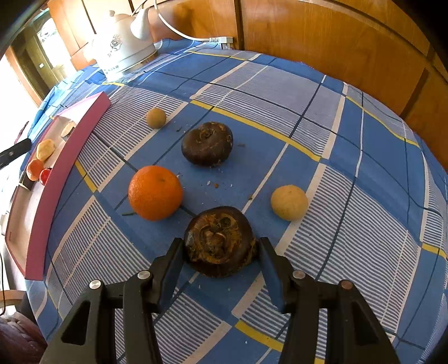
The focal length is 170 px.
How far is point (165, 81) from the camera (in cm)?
22.1
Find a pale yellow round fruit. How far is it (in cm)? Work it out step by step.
Location: (289, 202)
Opposite edges: (281, 218), (297, 186)
Apparent size = sqrt((297 - 281)**2 + (218 - 186)**2) = 36 px
Actual size ~ 2.5 cm
Distance = focal length * actual size / apparent size = 170 * 2.5 / 36 = 11.8 cm
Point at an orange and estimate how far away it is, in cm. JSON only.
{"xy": [155, 192], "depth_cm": 10.8}
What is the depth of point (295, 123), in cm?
16.1
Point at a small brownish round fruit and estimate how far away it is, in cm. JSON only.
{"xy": [156, 118], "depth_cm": 16.6}
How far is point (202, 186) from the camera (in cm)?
14.3
